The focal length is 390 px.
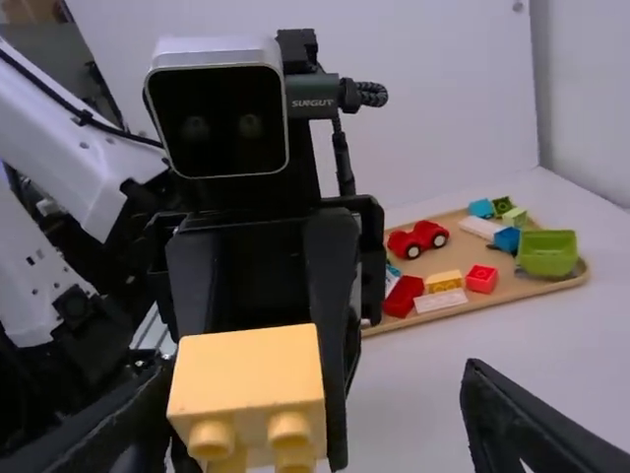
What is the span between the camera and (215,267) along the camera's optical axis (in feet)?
0.435

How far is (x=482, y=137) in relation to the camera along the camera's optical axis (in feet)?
2.548

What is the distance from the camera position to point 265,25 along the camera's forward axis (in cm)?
69.3

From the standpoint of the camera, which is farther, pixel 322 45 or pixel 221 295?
pixel 322 45

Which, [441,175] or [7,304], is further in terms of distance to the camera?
[441,175]

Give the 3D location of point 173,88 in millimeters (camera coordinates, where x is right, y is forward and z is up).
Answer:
(-40, 108, 43)

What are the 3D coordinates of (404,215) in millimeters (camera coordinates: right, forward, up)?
(180, 795, 53)

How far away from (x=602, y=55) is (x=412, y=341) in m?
0.527

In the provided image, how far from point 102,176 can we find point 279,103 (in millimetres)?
179

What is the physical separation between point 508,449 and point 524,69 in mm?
819

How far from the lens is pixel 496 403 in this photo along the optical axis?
0.251 ft

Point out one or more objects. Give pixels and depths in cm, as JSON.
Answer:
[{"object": "yellow brick", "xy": [247, 370], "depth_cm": 8.4}]

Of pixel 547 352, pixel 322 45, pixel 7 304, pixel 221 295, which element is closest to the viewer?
pixel 221 295

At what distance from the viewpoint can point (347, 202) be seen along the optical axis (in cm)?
16.7

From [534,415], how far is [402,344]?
1.411 ft

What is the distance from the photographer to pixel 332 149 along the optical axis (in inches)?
31.25

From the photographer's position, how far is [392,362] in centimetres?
45.7

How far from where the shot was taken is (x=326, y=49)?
0.710 m
